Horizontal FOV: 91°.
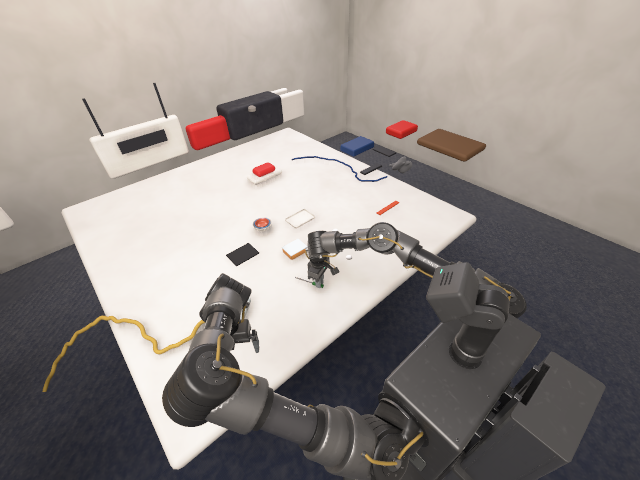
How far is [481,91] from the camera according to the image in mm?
2835

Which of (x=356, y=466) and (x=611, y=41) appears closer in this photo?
(x=356, y=466)

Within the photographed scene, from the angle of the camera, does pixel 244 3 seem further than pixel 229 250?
Yes

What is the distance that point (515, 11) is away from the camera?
239.4 cm

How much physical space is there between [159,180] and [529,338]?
212.6 cm

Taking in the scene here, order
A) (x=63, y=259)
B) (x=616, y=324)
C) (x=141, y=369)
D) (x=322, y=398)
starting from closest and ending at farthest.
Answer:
(x=141, y=369) → (x=322, y=398) → (x=616, y=324) → (x=63, y=259)

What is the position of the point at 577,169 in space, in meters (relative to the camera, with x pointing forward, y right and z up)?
(2.561, 2.099, 0.575)

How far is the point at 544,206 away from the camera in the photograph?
9.455 feet

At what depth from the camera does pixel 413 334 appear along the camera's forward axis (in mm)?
2031

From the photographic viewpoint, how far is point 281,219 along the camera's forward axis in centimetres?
171.7

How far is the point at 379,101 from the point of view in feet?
12.24

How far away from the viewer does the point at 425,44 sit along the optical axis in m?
3.02

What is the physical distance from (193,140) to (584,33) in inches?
111.75

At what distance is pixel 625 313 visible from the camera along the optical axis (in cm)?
210.1

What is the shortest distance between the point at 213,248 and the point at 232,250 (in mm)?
100

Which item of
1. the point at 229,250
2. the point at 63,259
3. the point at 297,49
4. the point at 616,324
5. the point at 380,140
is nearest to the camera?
the point at 229,250

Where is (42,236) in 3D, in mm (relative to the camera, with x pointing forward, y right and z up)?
(2600, -2297, 29)

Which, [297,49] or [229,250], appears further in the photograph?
[297,49]

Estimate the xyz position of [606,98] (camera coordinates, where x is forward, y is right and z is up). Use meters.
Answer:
(2.236, 2.040, 1.007)

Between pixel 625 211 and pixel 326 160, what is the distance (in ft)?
7.80

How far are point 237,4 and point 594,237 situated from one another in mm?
3638

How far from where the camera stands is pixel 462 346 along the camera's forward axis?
64.7cm

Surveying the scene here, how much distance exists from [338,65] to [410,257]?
3508mm
